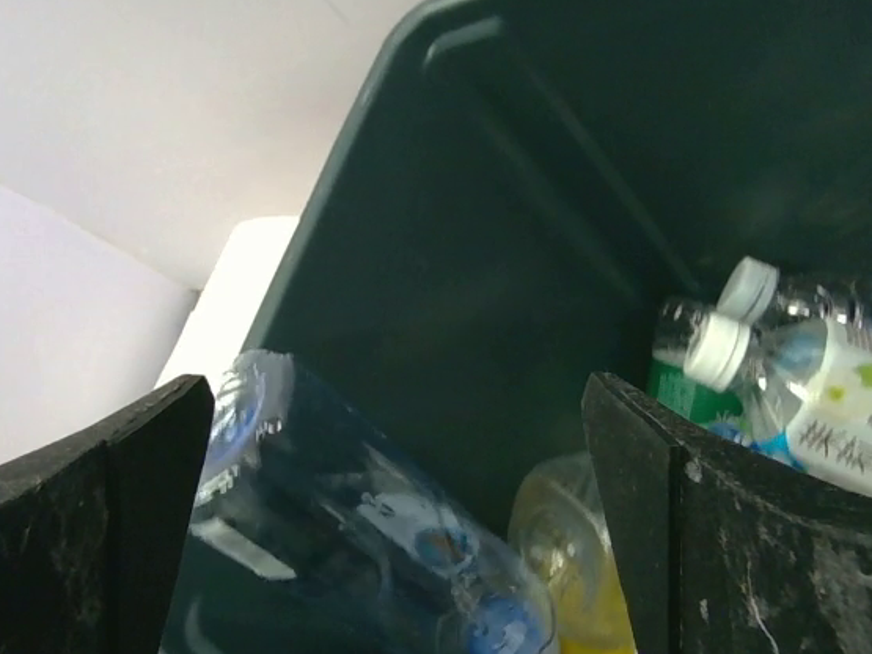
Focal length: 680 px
Q1. With the gripper at the image centre, which of its sides is less likely to bump the yellow bottle at (578, 582), right or left?
A1. left

Q2. Would the NumPy slice img[:, img.shape[1] // 2:] include the yellow bottle at (578, 582)?
A2. yes

